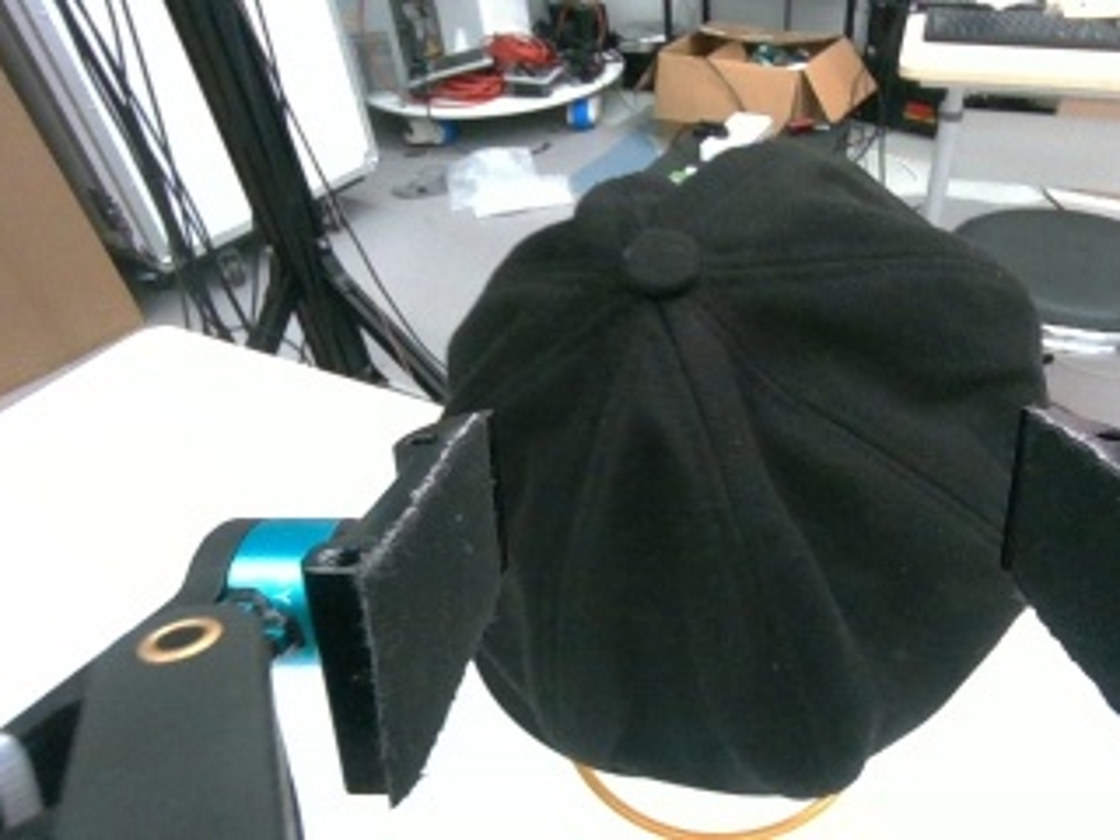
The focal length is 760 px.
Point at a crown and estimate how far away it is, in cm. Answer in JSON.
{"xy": [747, 435], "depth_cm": 18.6}
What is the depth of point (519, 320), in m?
0.210
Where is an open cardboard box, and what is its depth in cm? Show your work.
Location: (757, 71)
Endpoints: (652, 73), (873, 80)
Size in pixels = sqrt((873 - 652)^2 + (80 - 73)^2) = 221 px
Physical size ≈ 73.8 cm
Depth = focal length * physical size / size in pixels = 760 * 73.8 / 221 = 253.8 cm
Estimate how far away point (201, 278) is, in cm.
115.2
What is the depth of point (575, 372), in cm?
19.6
